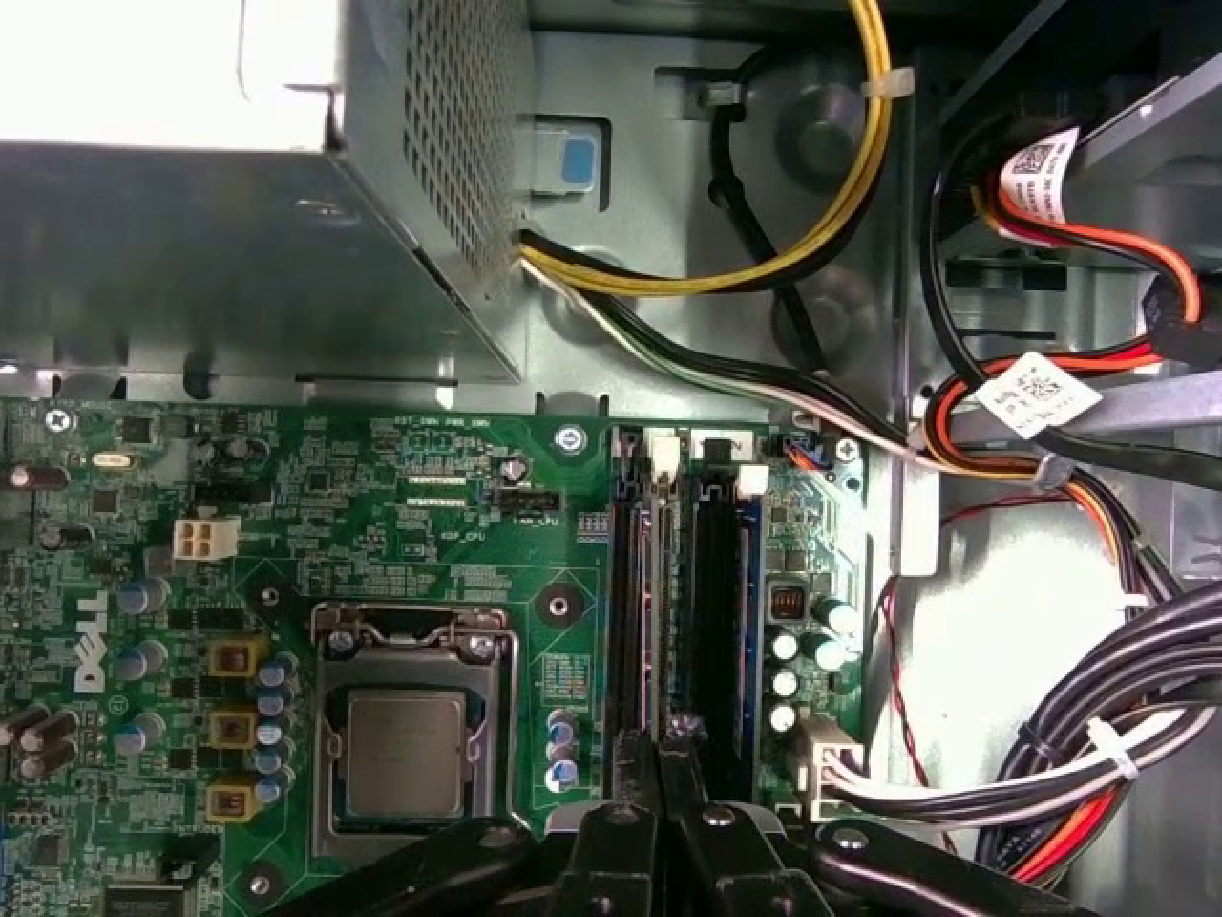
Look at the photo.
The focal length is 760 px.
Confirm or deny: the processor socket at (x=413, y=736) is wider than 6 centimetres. Nope
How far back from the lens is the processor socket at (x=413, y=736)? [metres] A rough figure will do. About 0.19 metres
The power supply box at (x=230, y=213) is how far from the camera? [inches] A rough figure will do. About 3 inches
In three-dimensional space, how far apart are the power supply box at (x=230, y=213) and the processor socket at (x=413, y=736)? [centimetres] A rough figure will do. About 15 centimetres
